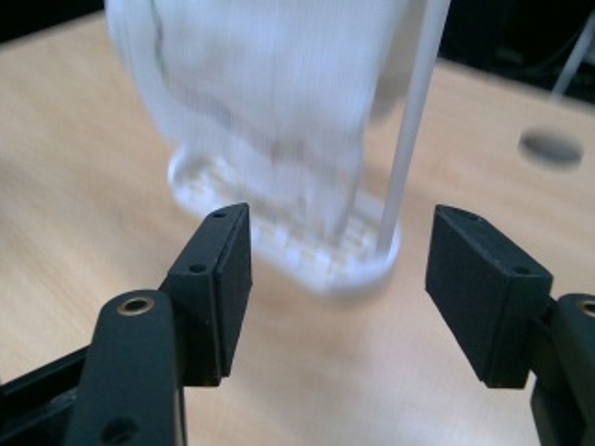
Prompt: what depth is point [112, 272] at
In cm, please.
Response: 24.9 centimeters

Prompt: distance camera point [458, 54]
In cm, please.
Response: 165.7 centimeters

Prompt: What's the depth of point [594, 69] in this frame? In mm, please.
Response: 1615 millimeters

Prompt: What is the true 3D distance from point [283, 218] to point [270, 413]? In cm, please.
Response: 11.6 centimeters

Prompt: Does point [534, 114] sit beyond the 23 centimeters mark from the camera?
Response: Yes

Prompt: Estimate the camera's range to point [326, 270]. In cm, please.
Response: 23.2 centimeters

